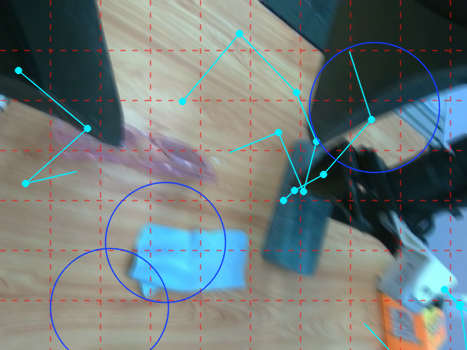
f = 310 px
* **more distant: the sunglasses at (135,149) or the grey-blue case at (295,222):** grey-blue case
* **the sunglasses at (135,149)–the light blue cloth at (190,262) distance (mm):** 119
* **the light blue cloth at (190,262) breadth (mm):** 58
